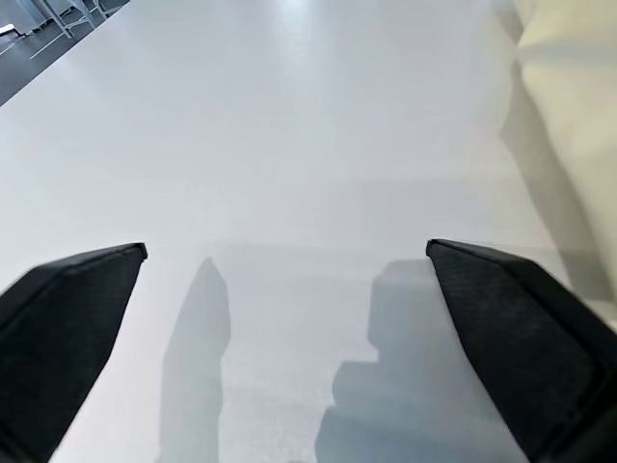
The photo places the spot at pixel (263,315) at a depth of 11.0 cm.
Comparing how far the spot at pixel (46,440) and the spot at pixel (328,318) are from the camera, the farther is the spot at pixel (328,318).
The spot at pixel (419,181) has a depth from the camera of 12.7 cm.
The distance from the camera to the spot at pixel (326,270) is 11.4 cm.
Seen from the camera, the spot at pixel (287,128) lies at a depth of 17.1 cm.
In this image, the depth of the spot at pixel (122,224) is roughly 16.2 cm.
